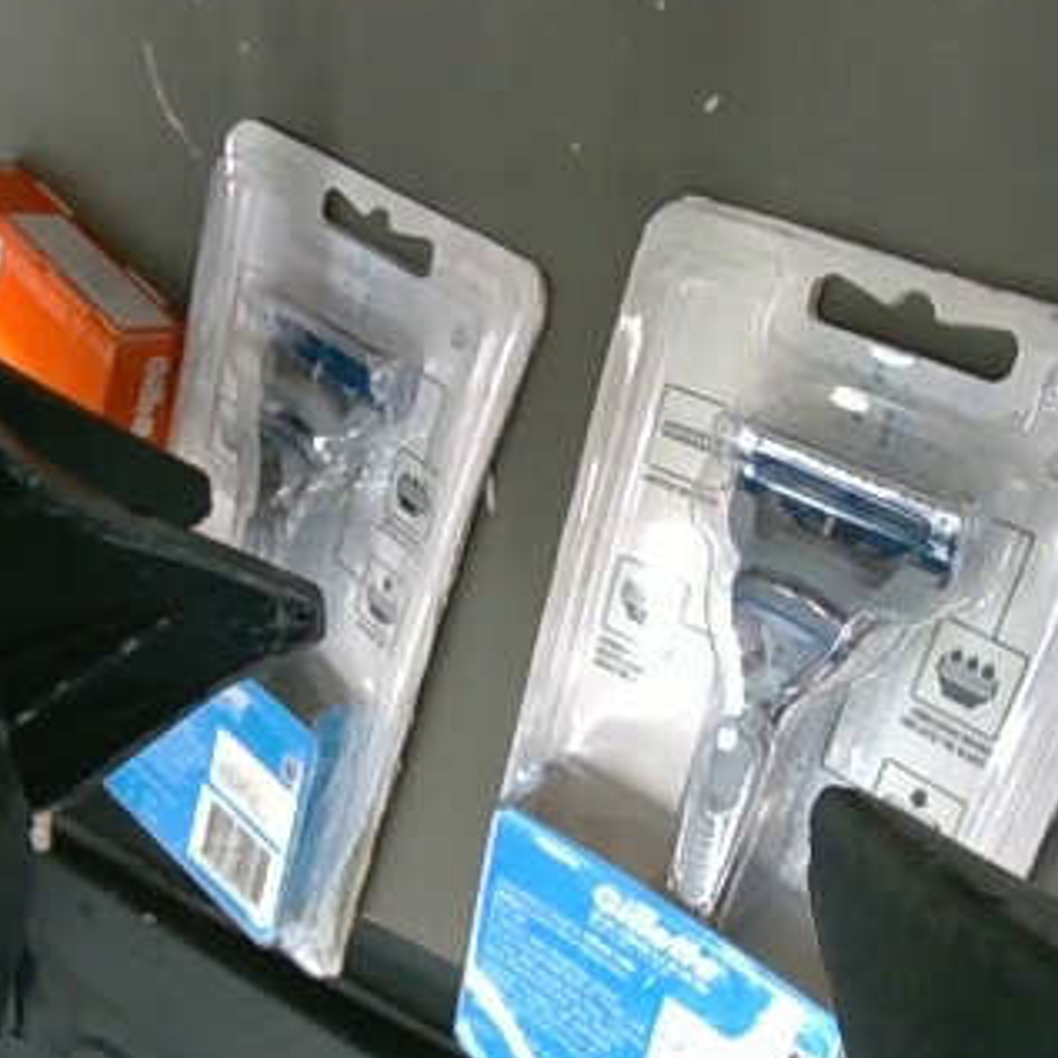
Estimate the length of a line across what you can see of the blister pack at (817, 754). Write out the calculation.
Actual size ≈ 10.2 cm
Opposite edges: (544, 626), (1033, 855)
Size in pixels = √((1033 − 544)² + (855 − 626)²) = 540 px
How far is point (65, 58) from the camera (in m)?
0.353
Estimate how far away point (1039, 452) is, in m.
0.196
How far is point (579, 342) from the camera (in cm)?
25.5
